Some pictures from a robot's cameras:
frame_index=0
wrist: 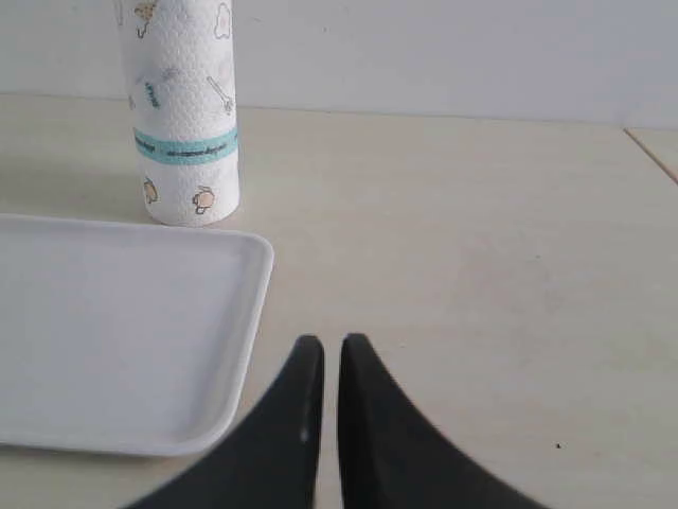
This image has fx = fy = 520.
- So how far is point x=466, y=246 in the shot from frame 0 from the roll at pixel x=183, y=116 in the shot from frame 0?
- 9.9 inches
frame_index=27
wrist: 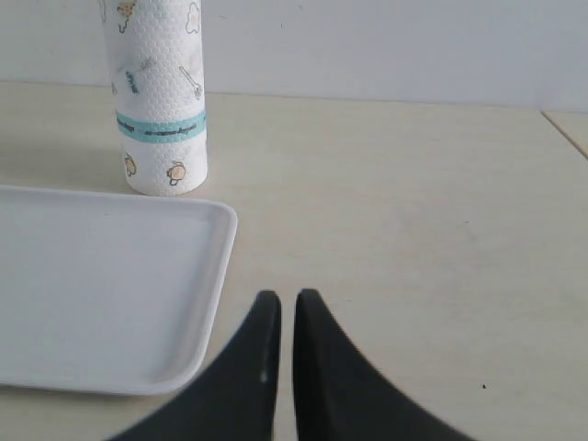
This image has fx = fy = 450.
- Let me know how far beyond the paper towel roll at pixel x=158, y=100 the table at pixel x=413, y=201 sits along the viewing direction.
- 2.6 inches
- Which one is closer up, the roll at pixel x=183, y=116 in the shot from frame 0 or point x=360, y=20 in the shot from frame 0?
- The roll at pixel x=183, y=116 in the shot from frame 0
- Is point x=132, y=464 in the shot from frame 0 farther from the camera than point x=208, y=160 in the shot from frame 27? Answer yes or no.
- No
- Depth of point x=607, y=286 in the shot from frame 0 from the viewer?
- 16.0 inches
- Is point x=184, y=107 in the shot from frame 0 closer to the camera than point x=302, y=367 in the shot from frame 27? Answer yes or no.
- No
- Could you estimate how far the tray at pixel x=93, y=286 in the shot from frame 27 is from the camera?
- 13.7 inches
